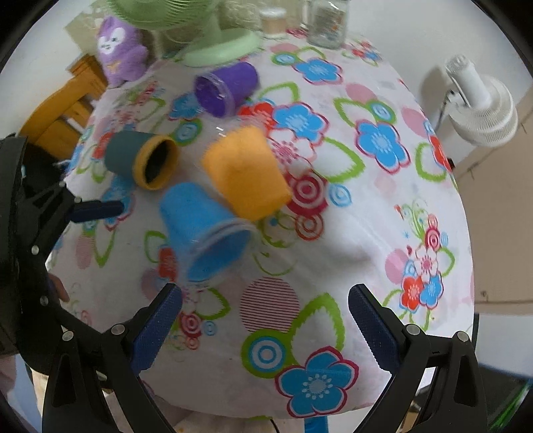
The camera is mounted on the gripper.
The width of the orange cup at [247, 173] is 6.3cm.
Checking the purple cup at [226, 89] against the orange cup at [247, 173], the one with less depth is the orange cup.
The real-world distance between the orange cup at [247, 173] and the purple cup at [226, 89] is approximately 11.9cm.
